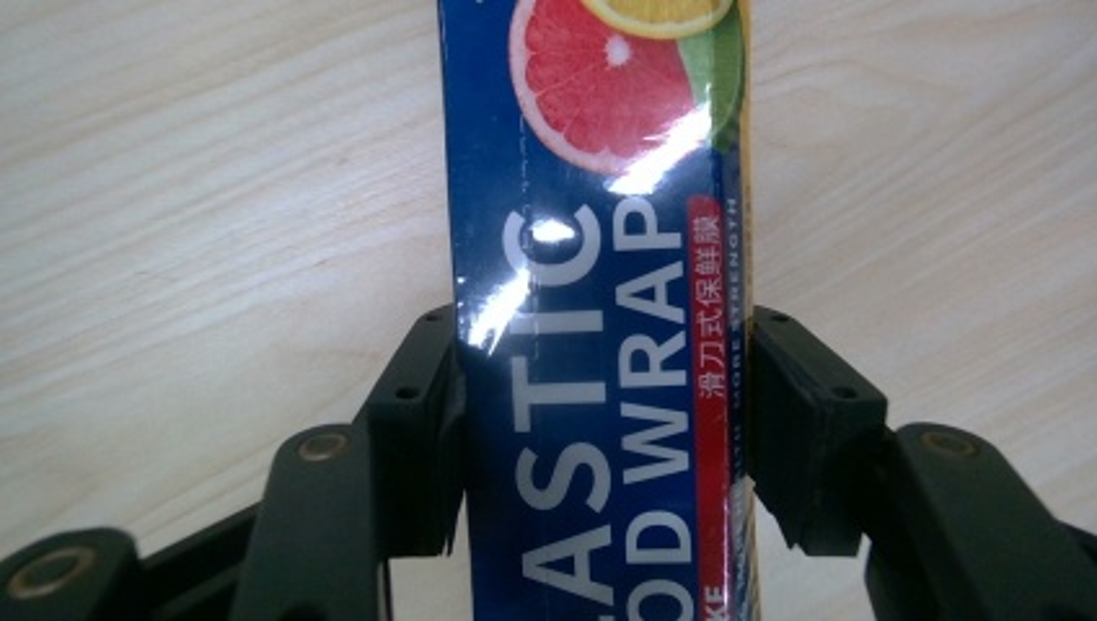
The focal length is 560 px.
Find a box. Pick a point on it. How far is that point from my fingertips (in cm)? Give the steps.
Where the fingertips would meet: at (596, 348), depth ~ 11.4 cm
Box: at (596, 84), depth ~ 8.1 cm
Ahead = object depth - fingertip depth = 8.1 - 11.4 = -3.3 cm
Right of the fingertips ~ -0.3 cm
Down from the fingertips ~ -4.0 cm
Distance = sqrt(ahead**2 + right**2 + down**2) = sqrt((-3.3)**2 + (-0.3)**2 + (-4.0)**2) = 5.2 cm
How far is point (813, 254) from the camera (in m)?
0.162
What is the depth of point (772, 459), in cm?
8.3
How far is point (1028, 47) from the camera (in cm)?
16.3
